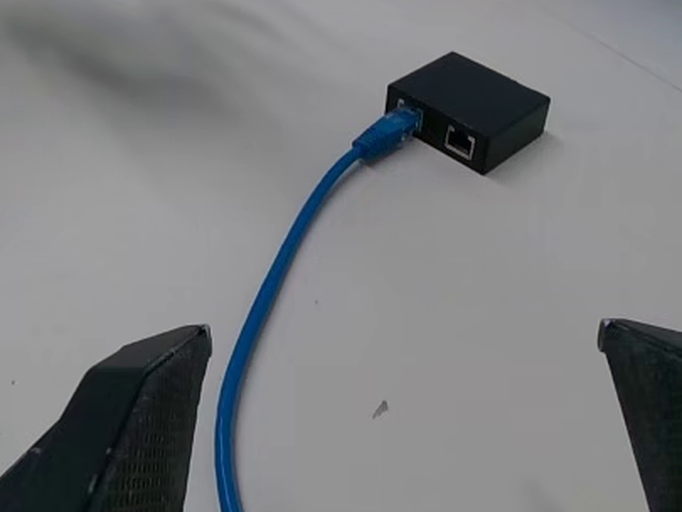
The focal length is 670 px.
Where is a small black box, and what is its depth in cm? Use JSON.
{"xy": [480, 115], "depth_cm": 26.4}
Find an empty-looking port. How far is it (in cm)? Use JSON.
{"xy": [458, 142], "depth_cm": 26.6}
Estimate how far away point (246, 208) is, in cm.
24.5
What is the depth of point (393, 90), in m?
0.28
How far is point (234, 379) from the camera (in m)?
0.19
